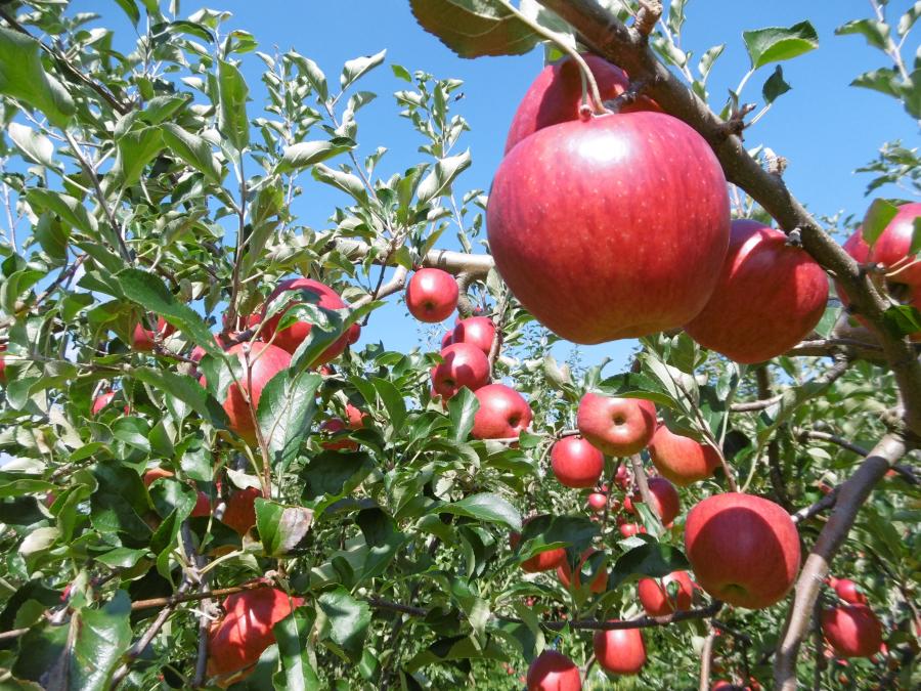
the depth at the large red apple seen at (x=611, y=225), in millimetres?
It's 297 mm away.
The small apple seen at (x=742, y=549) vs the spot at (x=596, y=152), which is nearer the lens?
The closer one is the spot at (x=596, y=152).
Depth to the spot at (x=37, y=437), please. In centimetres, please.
It's about 52.6 cm away.
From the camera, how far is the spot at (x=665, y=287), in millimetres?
Maybe 303 mm.
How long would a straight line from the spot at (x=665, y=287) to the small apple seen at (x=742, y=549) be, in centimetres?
I get 25.5 cm.
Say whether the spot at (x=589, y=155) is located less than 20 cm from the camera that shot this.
No.
